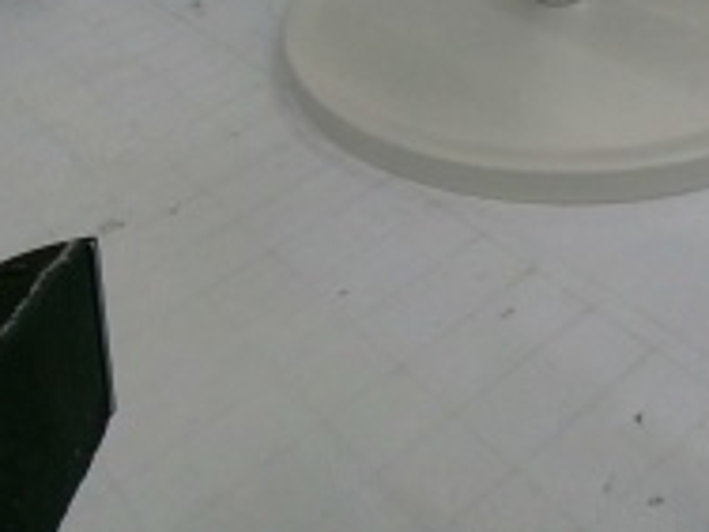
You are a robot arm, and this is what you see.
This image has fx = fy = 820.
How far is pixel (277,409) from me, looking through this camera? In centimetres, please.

Maybe 20.1 cm.

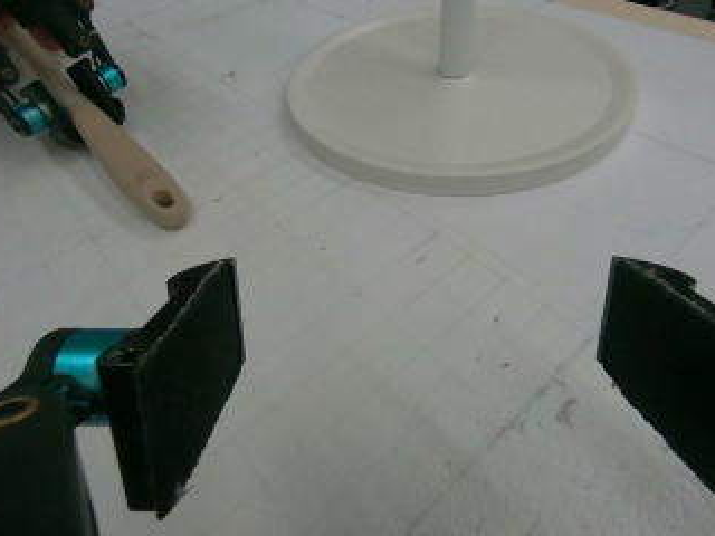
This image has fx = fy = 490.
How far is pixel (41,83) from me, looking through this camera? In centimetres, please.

Maybe 27.2 cm.

